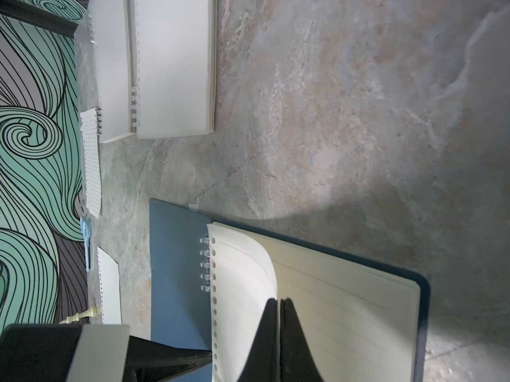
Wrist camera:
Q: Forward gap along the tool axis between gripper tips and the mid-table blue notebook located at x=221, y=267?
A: about 6.3 centimeters
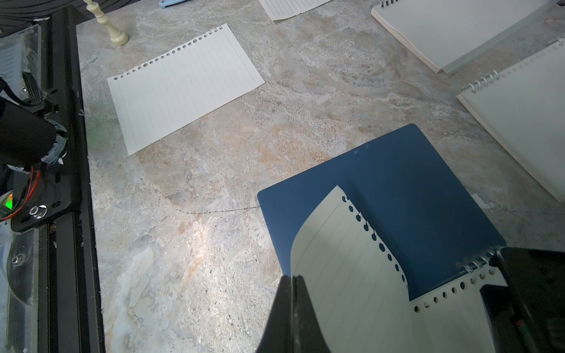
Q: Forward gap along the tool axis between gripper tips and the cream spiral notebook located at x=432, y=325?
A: about 4.2 centimeters
